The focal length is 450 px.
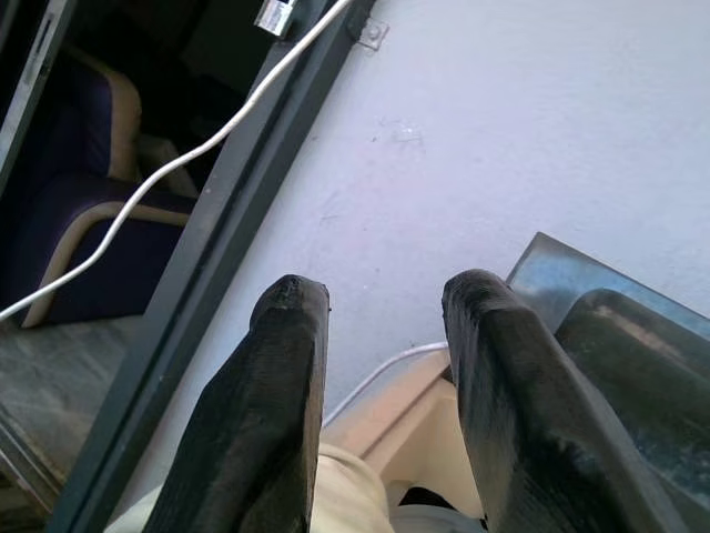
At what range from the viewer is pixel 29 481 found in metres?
1.15

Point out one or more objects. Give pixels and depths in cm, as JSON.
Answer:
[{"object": "grey wall", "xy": [531, 123], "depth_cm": 52.5}]

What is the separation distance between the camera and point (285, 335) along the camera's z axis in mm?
69

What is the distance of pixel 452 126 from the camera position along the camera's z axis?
0.57 metres

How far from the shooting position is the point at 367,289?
0.64m

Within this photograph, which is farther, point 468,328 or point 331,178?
point 331,178

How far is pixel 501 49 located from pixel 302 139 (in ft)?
0.96

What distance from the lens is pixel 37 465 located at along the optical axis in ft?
3.89

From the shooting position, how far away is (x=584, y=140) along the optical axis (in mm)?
498

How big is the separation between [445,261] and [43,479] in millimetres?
1247

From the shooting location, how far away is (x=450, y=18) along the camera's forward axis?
0.56 meters

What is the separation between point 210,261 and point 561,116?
518 millimetres

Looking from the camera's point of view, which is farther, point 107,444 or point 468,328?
point 107,444

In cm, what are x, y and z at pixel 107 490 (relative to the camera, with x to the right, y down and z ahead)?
(-46.5, 42.5, 82.3)

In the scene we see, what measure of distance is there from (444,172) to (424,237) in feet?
0.29

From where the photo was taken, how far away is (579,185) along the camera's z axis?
499 mm

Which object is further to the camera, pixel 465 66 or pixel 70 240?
pixel 70 240

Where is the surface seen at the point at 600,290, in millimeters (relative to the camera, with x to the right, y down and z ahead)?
(206, 26, 381)
